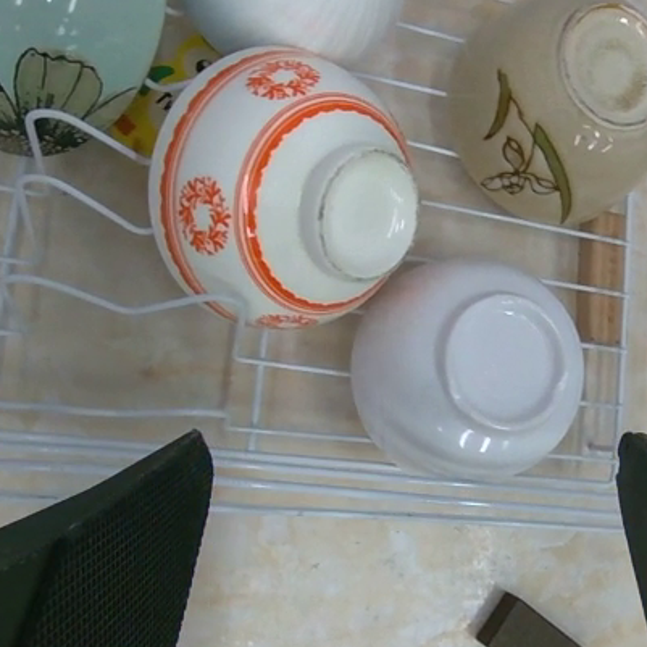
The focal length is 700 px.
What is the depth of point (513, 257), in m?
0.389
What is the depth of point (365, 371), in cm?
30.5
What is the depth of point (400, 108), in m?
0.375
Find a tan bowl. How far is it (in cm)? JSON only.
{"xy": [562, 75], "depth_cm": 30.6}
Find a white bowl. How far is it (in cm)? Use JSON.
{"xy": [467, 357], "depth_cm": 28.8}
